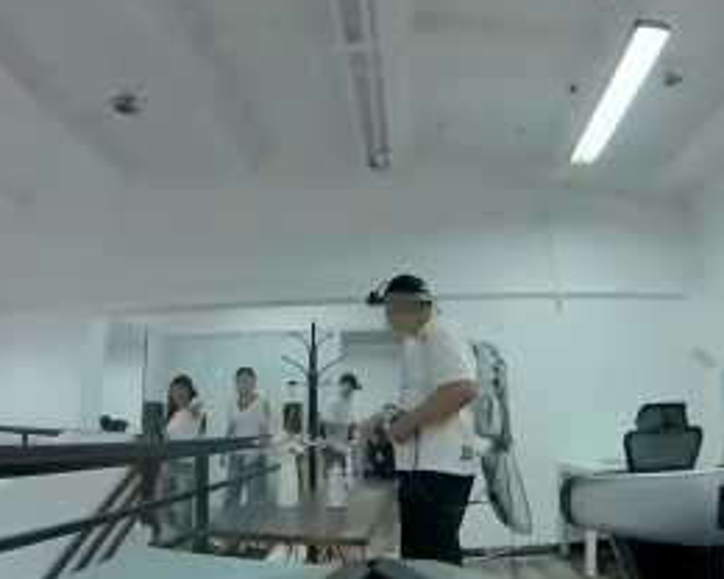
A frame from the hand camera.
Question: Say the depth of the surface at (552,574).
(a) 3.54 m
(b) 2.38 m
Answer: b

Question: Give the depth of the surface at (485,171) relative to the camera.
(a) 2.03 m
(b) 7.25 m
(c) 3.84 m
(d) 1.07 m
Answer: c

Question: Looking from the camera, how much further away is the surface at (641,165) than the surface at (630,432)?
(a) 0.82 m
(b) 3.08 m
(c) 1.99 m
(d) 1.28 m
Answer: d

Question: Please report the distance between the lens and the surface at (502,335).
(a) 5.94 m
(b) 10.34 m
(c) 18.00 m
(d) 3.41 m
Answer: d

